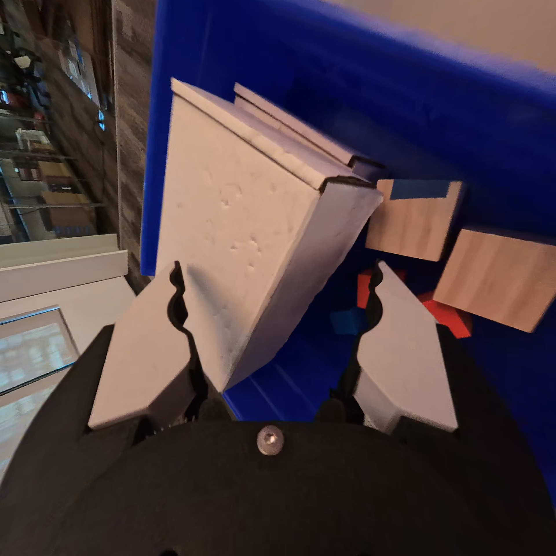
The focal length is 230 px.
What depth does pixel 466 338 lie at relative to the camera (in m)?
0.152

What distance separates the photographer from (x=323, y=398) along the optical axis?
0.203m

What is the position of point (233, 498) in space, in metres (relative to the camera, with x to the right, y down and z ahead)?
(-0.008, 0.040, 0.042)

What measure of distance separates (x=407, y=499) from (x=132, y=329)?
88 mm

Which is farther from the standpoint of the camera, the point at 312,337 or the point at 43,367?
the point at 43,367

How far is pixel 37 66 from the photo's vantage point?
3380 millimetres

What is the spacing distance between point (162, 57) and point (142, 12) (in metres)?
2.172

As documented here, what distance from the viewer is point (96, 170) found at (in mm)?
2888

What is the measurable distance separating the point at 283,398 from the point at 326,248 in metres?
0.139

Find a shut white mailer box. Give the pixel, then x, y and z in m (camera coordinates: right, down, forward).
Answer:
(240, 228), at (-0.018, -0.023, 0.110)

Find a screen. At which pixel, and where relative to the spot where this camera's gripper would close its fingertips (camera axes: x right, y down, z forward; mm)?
(33, 346), offset (-2345, 668, 2082)

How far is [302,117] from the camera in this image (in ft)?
0.624

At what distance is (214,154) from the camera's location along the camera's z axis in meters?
0.110

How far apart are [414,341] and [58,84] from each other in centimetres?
474.0

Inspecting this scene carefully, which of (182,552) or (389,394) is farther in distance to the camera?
(389,394)

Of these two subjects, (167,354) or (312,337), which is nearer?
(167,354)

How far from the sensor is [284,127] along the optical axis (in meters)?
0.137

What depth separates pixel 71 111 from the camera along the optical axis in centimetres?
293.7

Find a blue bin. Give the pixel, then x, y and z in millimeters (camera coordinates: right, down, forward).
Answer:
[301,90], at (18, -149, 185)

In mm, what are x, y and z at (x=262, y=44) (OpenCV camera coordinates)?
(-10, -147, 147)
